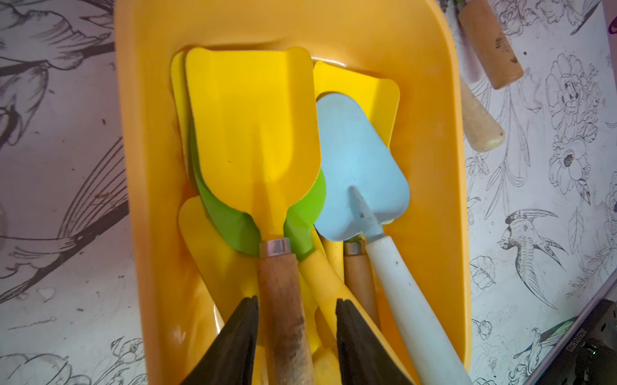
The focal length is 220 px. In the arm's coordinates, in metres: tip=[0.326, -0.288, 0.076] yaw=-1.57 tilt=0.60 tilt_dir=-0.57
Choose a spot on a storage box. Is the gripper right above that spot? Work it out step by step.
Storage box: at (150, 167)
Where the gripper would land: (292, 302)
Error right in the image ≈ -0.057 m
Error up in the image ≈ 0.057 m
Image right, in the arm's axes = (cos(yaw), sin(yaw)) = (cos(-1.57), sin(-1.57)) = (0.001, -1.000)
Image up, in the arm's axes = (-sin(yaw), cos(yaw)) = (1.000, 0.001)
Move = error right * image right + error up * image up = -0.057 * (0.001, -1.000) + 0.057 * (1.000, 0.001) = (0.057, 0.057) m
Target = tip + move = (0.326, -0.288) + (0.057, 0.057) = (0.383, -0.231) m
Length of the move = sqrt(0.057^2 + 0.057^2) = 0.081 m
Lined up (within 0.02 m)? 0.081 >= 0.02, so no
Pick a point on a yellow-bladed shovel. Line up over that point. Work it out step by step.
Yellow-bladed shovel: at (254, 133)
Where the gripper would land: (292, 302)
Error right in the image ≈ -0.014 m
Error up in the image ≈ 0.081 m
Image right, in the arm's axes = (cos(yaw), sin(yaw)) = (cos(-1.57), sin(-1.57)) = (0.001, -1.000)
Image up, in the arm's axes = (-sin(yaw), cos(yaw)) = (1.000, 0.001)
Move = error right * image right + error up * image up = -0.014 * (0.001, -1.000) + 0.081 * (1.000, 0.001) = (0.081, 0.014) m
Target = tip + move = (0.326, -0.288) + (0.081, 0.014) = (0.407, -0.274) m
Length of the move = sqrt(0.081^2 + 0.014^2) = 0.082 m
Lined up before the move (within 0.02 m)? 0.082 >= 0.02, so no
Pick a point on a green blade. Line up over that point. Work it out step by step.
Green blade: at (234, 220)
Where the gripper would land: (292, 302)
Error right in the image ≈ -0.025 m
Error up in the image ≈ 0.035 m
Image right, in the arm's axes = (cos(yaw), sin(yaw)) = (cos(-1.57), sin(-1.57)) = (0.001, -1.000)
Image up, in the arm's axes = (-sin(yaw), cos(yaw)) = (1.000, 0.001)
Move = error right * image right + error up * image up = -0.025 * (0.001, -1.000) + 0.035 * (1.000, 0.001) = (0.035, 0.025) m
Target = tip + move = (0.326, -0.288) + (0.035, 0.025) = (0.361, -0.263) m
Length of the move = sqrt(0.035^2 + 0.025^2) = 0.043 m
Lined up before the move (within 0.02 m)? 0.043 >= 0.02, so no
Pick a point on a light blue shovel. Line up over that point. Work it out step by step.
Light blue shovel: at (361, 167)
Where the gripper would land: (292, 302)
Error right in the image ≈ 0.057 m
Error up in the image ≈ 0.065 m
Image right, in the arm's axes = (cos(yaw), sin(yaw)) = (cos(-1.57), sin(-1.57)) = (0.001, -1.000)
Image up, in the arm's axes = (-sin(yaw), cos(yaw)) = (1.000, 0.001)
Move = error right * image right + error up * image up = 0.057 * (0.001, -1.000) + 0.065 * (1.000, 0.001) = (0.065, -0.057) m
Target = tip + move = (0.326, -0.288) + (0.065, -0.057) = (0.391, -0.345) m
Length of the move = sqrt(0.065^2 + (-0.057)^2) = 0.086 m
Lined up before the move (within 0.02 m)? 0.086 >= 0.02, so no
